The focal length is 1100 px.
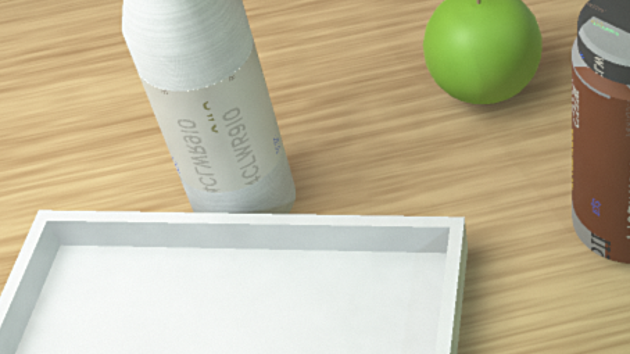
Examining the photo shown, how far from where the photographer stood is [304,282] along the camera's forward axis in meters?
0.596

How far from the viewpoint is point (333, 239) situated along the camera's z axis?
1.967 feet

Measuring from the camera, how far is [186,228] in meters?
0.614

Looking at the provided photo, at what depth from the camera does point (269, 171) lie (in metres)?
0.605

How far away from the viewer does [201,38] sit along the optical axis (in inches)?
20.79

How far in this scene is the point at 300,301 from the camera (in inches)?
23.13

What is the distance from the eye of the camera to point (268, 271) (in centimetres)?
60.6

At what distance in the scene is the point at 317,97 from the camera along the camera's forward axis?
2.291 feet
